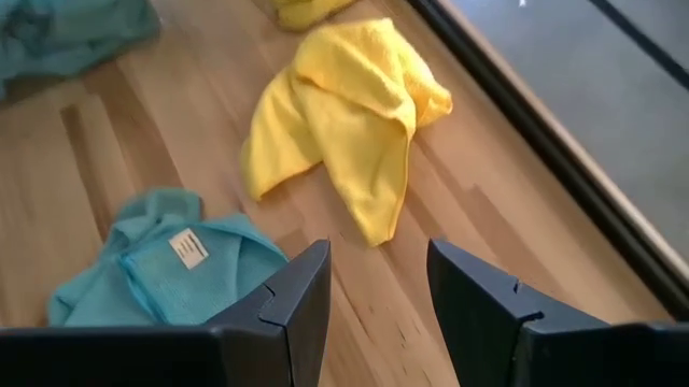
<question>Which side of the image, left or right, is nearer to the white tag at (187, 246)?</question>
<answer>left</answer>
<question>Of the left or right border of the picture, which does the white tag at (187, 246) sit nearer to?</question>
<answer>left</answer>
